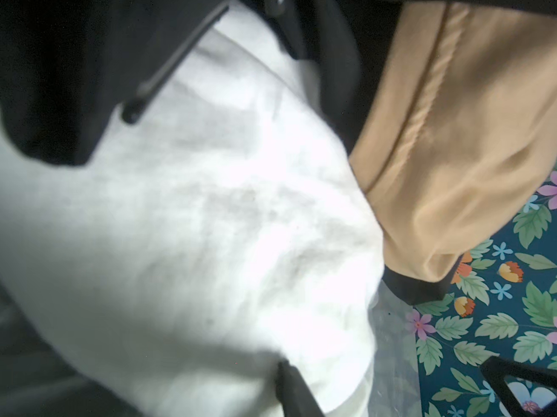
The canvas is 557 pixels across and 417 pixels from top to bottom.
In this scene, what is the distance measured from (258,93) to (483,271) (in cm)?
70.5

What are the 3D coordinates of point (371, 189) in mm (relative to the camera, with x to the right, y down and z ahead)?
(39, -7, 128)

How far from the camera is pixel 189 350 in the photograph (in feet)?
0.222

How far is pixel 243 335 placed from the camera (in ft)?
0.245

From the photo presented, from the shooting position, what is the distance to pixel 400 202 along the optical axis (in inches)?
5.06

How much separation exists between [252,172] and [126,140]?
0.033 metres

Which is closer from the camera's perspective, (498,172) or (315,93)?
(315,93)

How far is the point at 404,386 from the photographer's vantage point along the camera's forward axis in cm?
47.8

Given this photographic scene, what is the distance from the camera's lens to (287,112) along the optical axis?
90 mm

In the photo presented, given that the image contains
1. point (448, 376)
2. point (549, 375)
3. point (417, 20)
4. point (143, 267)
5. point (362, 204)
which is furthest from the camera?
point (448, 376)

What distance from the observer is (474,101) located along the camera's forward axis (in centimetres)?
10.5

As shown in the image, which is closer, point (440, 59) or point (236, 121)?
point (236, 121)

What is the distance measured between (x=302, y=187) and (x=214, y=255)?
0.040 m

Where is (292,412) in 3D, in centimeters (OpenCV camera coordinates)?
(0.4, 5.3, 7.8)

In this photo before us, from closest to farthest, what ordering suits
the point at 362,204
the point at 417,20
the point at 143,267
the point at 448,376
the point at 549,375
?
the point at 143,267 → the point at 417,20 → the point at 362,204 → the point at 549,375 → the point at 448,376

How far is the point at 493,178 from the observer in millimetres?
140

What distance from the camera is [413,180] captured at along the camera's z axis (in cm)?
12.2

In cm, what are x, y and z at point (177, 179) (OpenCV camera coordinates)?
(-2.4, -0.6, 6.4)

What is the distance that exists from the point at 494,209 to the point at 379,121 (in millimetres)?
83

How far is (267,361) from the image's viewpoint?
8.0 centimetres

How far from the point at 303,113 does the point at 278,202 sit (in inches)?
1.18

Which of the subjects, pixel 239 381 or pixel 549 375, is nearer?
pixel 239 381

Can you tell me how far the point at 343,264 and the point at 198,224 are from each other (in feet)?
0.201
